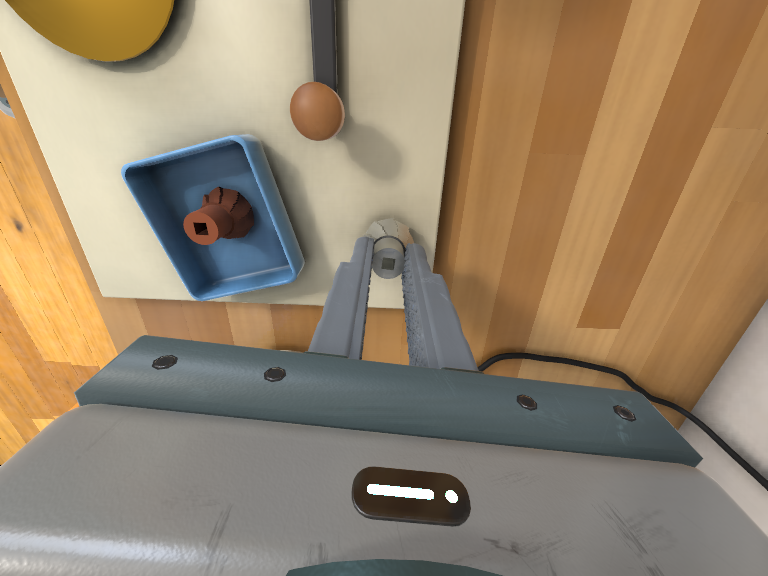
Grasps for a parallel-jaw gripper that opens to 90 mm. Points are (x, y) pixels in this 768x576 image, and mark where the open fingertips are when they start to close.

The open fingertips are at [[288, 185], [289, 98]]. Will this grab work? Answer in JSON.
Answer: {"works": false, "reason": "slips"}

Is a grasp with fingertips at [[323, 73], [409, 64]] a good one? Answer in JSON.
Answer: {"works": false, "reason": "finger_hits_object"}

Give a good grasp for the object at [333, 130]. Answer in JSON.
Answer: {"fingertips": [[321, 158], [327, 64]]}

